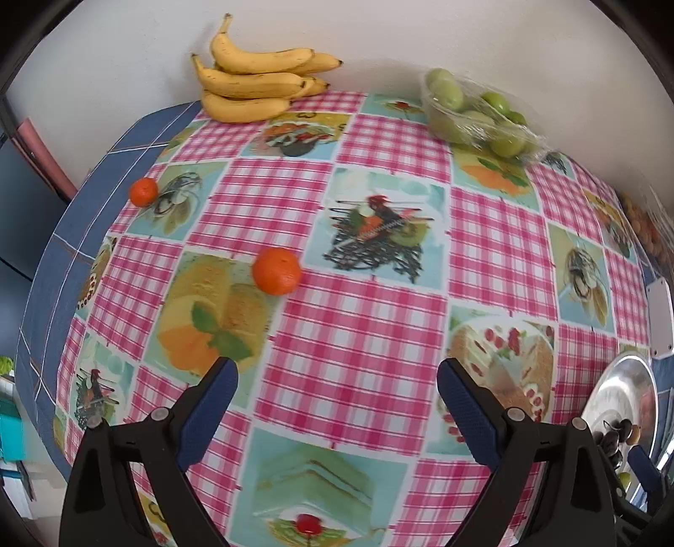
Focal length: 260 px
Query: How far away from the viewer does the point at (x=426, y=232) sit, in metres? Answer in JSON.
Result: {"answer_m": 0.216}
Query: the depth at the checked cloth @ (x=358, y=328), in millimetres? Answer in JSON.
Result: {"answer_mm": 188}
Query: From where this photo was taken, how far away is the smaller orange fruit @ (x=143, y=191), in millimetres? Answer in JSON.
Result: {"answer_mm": 232}
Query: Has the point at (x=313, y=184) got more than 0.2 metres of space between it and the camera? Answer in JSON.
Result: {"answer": true}
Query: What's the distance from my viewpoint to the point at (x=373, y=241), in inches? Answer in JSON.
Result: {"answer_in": 8.5}
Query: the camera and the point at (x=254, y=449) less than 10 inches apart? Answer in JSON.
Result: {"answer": true}
